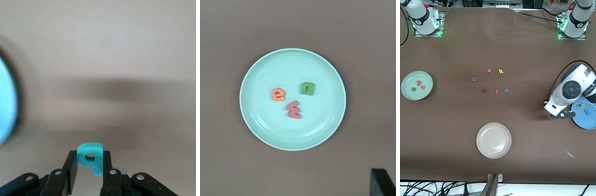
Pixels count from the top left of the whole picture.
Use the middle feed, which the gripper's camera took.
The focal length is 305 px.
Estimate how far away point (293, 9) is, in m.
0.559
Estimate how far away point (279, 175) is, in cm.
61.6
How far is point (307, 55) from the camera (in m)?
0.555
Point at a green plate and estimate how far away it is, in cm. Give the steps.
Location: (256, 111)
Edges: (239, 99), (346, 99)
Size in the image = 346 - 239 = 107 px
Real size ≈ 19.8 cm
Depth = focal length · real size / size in the image = 305 · 19.8 / 107 = 56.4 cm
